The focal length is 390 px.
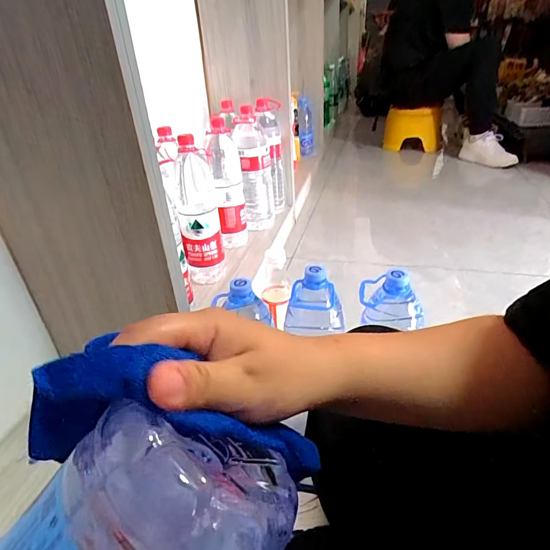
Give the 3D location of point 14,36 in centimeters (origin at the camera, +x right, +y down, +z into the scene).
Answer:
(-25.9, -23.7, 38.4)

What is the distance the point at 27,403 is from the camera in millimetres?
565

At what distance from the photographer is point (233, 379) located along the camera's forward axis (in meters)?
0.188

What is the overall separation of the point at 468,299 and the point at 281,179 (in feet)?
2.002

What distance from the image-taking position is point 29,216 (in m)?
0.507

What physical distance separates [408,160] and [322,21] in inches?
31.91

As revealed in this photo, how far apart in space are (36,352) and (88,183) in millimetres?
288

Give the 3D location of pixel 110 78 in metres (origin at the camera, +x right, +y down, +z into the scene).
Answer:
(-0.166, -0.199, 0.390)

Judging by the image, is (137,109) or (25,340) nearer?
(137,109)

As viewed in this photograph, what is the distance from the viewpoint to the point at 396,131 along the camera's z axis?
182.3 cm

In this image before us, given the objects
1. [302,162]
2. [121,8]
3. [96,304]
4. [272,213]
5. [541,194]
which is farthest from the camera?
[302,162]

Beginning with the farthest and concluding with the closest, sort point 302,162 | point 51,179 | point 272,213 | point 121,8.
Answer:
point 302,162
point 272,213
point 51,179
point 121,8

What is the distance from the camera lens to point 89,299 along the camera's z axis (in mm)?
561

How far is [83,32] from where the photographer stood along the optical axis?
0.370 metres

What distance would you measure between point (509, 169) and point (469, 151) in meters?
0.180

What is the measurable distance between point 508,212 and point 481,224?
5.33 inches

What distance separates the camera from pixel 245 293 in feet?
1.804

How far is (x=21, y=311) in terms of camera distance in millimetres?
558

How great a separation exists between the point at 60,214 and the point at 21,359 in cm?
22.6

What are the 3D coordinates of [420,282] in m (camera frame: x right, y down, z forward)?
(0.350, 0.017, 0.930)

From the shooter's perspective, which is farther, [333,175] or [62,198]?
[333,175]

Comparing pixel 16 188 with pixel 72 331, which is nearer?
pixel 16 188

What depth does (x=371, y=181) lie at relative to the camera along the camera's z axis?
182.4cm
